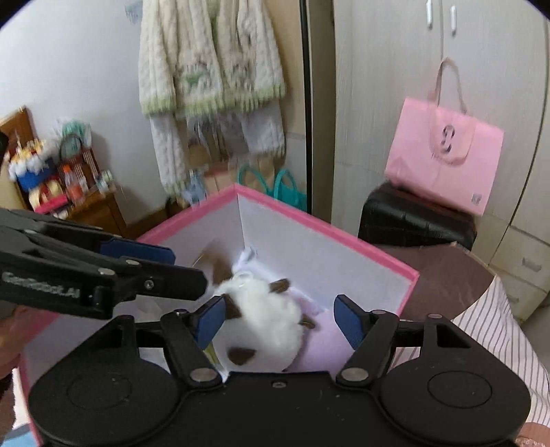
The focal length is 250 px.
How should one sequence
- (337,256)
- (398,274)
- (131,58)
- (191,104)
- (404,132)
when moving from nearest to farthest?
(398,274)
(337,256)
(404,132)
(191,104)
(131,58)

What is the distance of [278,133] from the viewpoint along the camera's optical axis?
42.70 inches

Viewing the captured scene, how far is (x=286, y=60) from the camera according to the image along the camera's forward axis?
33.88 inches

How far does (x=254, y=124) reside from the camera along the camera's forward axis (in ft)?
3.39

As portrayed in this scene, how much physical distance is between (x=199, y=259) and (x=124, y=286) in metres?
0.18

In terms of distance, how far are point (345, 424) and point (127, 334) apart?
7.1 cm

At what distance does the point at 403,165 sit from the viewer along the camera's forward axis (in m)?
0.63

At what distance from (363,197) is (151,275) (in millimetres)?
924

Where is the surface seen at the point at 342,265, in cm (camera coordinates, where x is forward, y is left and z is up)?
(21.6, -5.5, -1.9)

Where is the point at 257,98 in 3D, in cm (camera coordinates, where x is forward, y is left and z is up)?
(87.8, 7.8, 56.0)

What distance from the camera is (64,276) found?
72mm

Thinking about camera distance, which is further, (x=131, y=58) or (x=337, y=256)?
(x=131, y=58)

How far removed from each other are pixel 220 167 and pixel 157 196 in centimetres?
59.9

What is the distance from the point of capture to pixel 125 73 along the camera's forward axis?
3.080 ft

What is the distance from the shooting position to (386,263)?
0.598 ft

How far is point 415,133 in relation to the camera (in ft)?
1.94

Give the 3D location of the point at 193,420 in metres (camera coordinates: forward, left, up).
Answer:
(0.041, 0.017, -0.035)

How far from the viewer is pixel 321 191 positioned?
1163 mm

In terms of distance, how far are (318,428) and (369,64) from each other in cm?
87.4

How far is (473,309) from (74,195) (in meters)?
1.30

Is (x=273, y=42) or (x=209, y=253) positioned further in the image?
(x=273, y=42)

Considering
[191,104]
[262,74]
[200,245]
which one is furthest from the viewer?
[262,74]
